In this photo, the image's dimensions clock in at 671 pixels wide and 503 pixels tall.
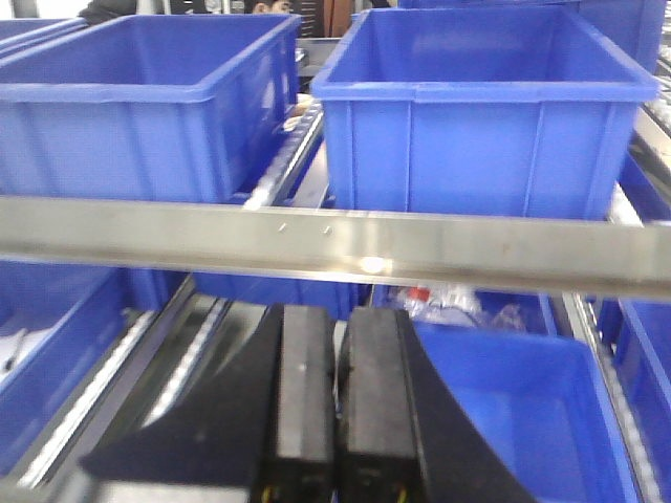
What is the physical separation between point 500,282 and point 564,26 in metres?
0.515

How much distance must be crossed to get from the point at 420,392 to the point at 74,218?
2.149ft

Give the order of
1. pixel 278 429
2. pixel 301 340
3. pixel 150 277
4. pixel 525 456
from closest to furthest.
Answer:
pixel 278 429 → pixel 301 340 → pixel 525 456 → pixel 150 277

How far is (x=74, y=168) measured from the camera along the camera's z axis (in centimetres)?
66.6

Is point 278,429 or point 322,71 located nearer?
point 278,429

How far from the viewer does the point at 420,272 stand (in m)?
0.577

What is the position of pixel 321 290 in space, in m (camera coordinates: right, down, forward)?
(-0.006, 0.119, 0.991)

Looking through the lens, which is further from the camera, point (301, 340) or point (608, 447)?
point (608, 447)

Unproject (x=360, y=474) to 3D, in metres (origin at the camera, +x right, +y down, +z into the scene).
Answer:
(0.005, 0.037, 0.078)

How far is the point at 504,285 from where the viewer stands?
1.881 ft

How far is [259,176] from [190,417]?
0.771m

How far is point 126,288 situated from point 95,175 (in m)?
0.426

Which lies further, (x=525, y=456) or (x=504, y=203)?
(x=525, y=456)

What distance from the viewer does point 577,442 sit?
0.889 meters

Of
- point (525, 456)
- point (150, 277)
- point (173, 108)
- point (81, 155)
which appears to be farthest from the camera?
point (150, 277)

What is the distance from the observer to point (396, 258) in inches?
22.67

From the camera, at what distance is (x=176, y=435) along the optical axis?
0.226ft

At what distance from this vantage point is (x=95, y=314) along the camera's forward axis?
39.16 inches

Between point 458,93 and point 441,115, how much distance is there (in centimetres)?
3.7

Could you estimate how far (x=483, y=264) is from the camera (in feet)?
1.844

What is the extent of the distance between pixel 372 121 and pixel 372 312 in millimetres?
493

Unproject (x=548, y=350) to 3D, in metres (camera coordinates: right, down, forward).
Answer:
(0.384, 0.208, 0.893)

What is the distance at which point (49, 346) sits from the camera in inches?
35.79
